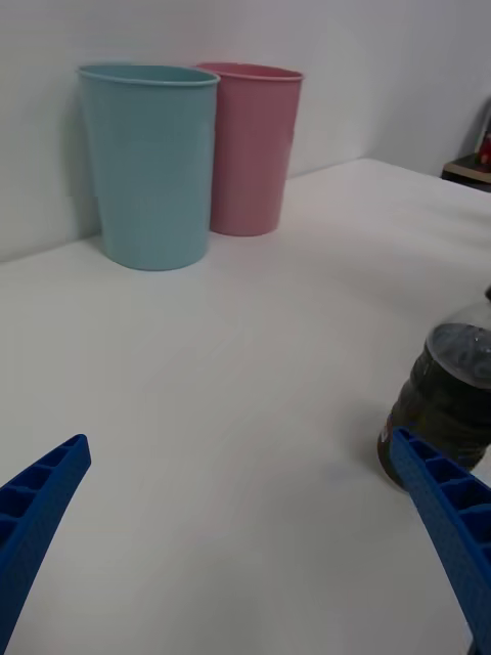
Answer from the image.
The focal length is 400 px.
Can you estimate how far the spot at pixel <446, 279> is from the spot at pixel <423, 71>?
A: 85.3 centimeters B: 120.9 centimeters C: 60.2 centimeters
A
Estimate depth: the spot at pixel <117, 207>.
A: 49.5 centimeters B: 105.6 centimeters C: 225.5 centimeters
A
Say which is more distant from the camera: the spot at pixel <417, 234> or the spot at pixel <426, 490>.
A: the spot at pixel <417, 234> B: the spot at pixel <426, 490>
A
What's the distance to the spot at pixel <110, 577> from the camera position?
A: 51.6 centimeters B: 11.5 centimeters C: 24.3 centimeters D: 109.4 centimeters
C
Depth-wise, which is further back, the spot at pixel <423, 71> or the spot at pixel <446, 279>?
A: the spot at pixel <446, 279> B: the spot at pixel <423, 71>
B
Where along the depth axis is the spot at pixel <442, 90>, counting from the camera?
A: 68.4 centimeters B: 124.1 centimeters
B
